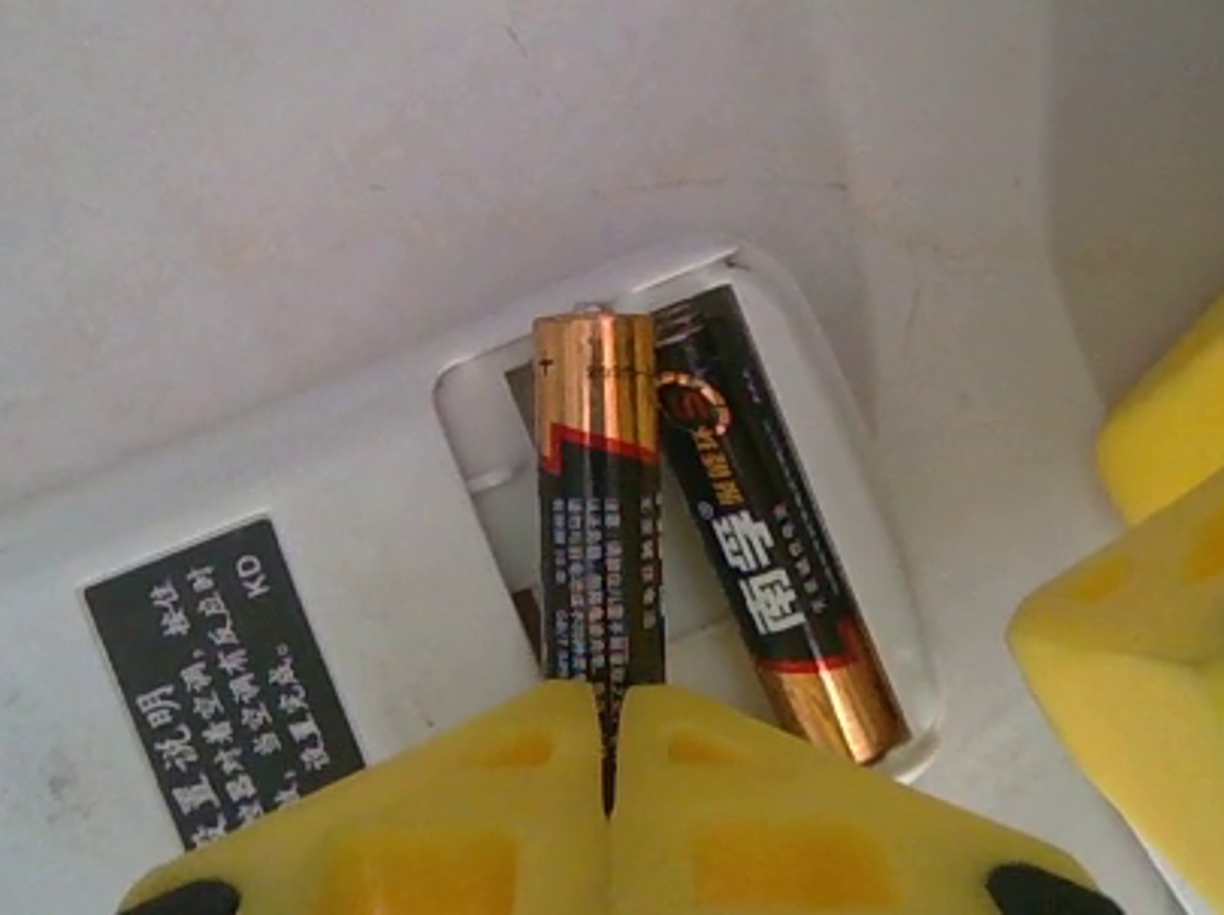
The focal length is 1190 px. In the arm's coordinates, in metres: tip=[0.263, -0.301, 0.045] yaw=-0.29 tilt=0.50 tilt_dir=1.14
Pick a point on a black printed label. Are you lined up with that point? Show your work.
Black printed label: at (219, 683)
Spot straight below the gripper: (593, 661)
Offset right in the picture ≈ -0.033 m
Offset up in the picture ≈ 0.004 m
Picture right, in the arm's axes = (cos(yaw), sin(yaw)) = (cos(-0.29), sin(-0.29)) = (0.958, -0.286)
Picture up, in the arm's axes = (-sin(yaw), cos(yaw)) = (0.286, 0.958)
Move = offset right · picture right + offset up · picture up = -0.033 · (0.958, -0.286) + 0.004 · (0.286, 0.958) = (-0.030, 0.013) m
Target = tip + move = (0.263, -0.301) + (-0.030, 0.013) = (0.233, -0.288) m
Length of the move = √((-0.030)² + 0.013²) = 0.033 m
Lined up (within 0.02 m)? 0.033 ≥ 0.02, so no
